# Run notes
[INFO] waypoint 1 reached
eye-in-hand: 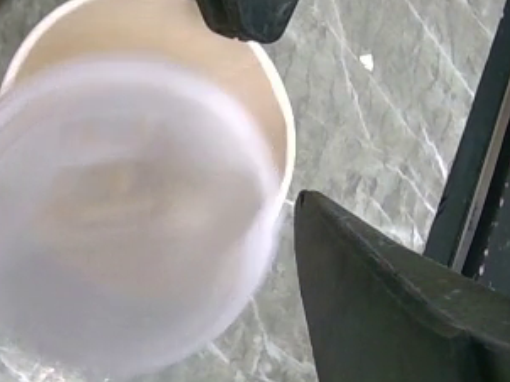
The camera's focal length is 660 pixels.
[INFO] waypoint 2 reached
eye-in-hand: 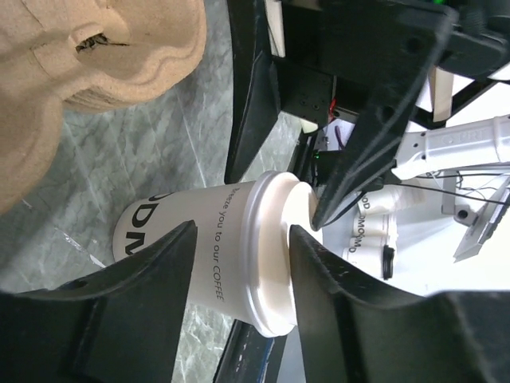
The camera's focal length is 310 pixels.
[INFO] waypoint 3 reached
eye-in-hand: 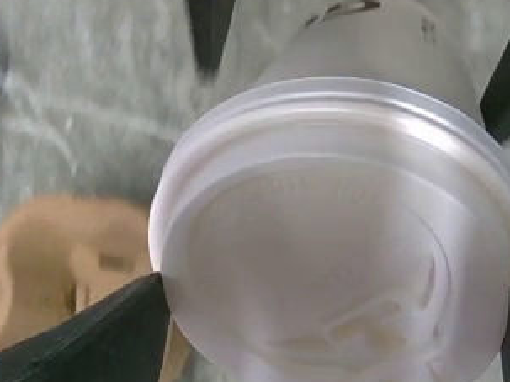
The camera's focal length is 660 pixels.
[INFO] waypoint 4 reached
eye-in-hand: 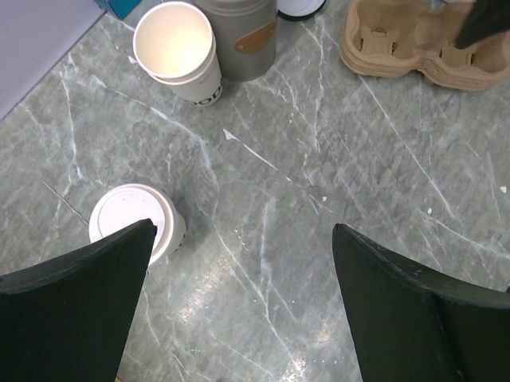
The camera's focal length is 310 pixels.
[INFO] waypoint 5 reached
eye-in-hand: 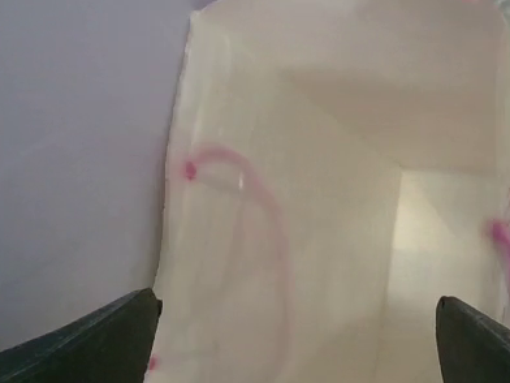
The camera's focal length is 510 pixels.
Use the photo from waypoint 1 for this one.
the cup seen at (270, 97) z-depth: 20 cm
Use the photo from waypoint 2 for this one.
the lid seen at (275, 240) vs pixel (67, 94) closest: pixel (67, 94)
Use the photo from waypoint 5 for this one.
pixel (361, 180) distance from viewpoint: 37 cm
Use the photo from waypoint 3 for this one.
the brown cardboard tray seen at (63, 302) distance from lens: 38 cm
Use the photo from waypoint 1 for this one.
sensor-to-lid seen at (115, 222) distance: 18 cm
